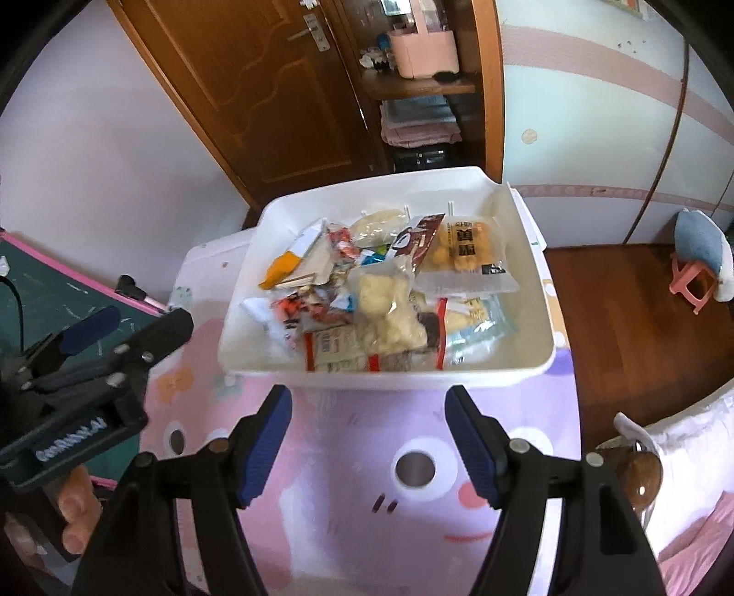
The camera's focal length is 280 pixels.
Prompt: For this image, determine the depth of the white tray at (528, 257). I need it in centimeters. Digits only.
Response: 22.9

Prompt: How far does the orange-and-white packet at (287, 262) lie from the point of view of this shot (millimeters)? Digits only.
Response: 330

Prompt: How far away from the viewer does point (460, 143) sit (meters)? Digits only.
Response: 0.847

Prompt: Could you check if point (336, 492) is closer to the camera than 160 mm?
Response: Nope.

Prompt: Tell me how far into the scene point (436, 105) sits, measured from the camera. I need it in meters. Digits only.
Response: 0.856

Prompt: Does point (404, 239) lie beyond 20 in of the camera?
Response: Nope.

